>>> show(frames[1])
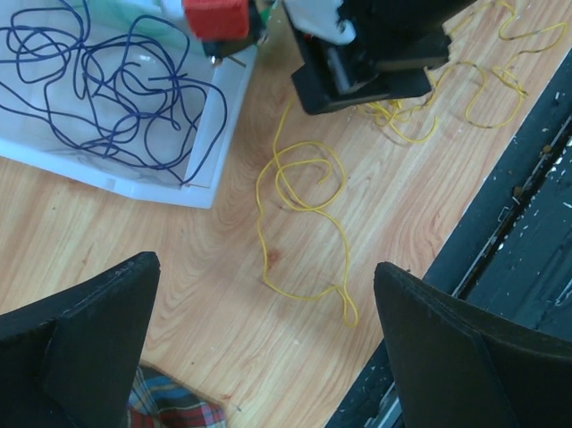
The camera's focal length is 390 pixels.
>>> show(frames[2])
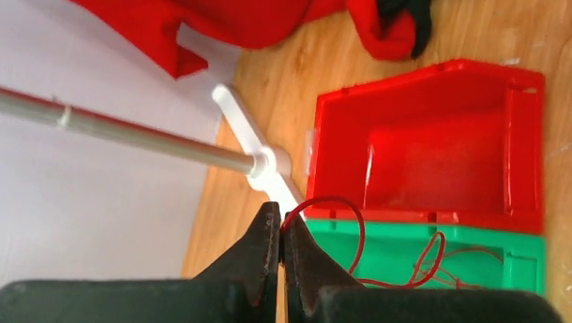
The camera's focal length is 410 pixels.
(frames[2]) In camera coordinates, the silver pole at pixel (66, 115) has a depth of 0.35 meters.
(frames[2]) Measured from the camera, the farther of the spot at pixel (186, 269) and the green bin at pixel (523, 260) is the spot at pixel (186, 269).
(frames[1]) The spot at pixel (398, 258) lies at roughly 0.32 meters from the camera.
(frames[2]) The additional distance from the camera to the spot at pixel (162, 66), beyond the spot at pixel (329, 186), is 0.11 meters.
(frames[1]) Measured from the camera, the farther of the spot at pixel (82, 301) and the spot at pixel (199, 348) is the spot at pixel (199, 348).
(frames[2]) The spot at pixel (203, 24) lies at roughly 0.46 meters from the camera.
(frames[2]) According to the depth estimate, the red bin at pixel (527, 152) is 0.28 meters from the camera.
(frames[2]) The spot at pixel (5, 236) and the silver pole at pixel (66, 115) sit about 0.23 meters from each other.
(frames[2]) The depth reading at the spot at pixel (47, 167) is 0.50 meters.
